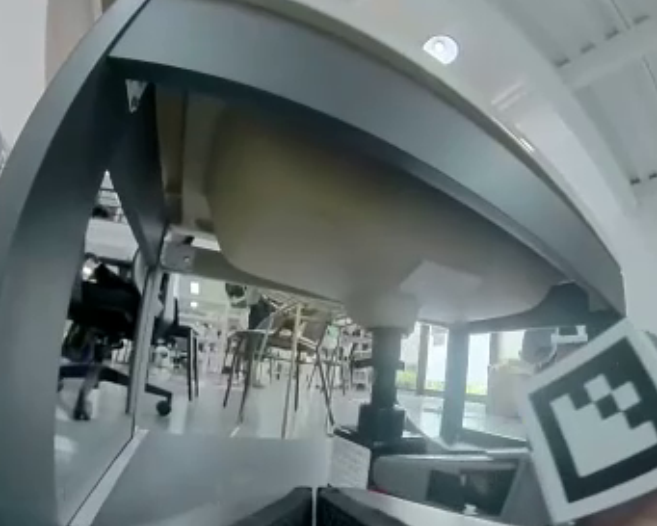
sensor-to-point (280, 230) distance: 27.2 centimeters
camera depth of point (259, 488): 22.3 centimeters
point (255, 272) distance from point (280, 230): 10.7 centimeters
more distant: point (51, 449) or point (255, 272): point (255, 272)
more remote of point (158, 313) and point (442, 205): point (158, 313)
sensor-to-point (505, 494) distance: 10.0 centimeters
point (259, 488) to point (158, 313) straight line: 94.1 centimeters
